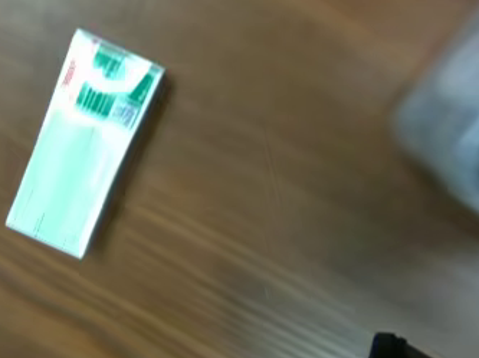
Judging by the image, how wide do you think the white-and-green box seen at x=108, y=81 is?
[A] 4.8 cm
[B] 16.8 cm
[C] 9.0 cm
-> [A] 4.8 cm
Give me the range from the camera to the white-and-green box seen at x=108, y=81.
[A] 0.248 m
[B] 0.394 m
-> [A] 0.248 m
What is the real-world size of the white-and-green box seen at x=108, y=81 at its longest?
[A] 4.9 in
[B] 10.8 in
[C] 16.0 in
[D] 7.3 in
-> [A] 4.9 in
